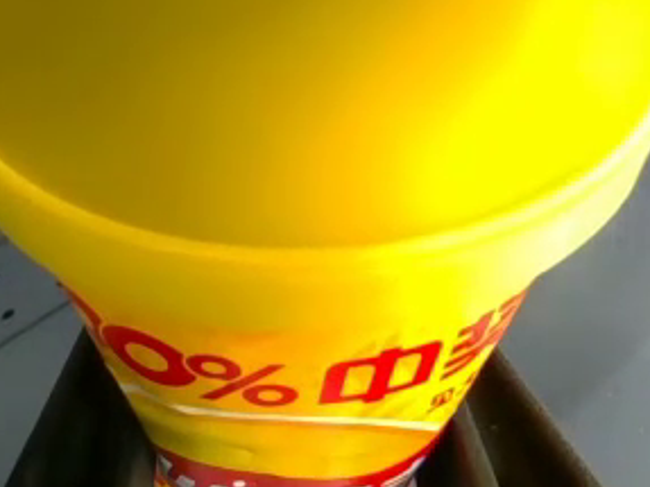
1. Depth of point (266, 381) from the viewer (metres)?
0.062 m.
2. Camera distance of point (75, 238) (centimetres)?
Looks like 5.1 cm.
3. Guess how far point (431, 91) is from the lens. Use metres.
Close to 0.057 m.
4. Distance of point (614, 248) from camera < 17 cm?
No
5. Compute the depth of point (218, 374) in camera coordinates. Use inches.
It's roughly 2.4 in from the lens.
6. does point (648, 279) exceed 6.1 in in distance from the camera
Yes
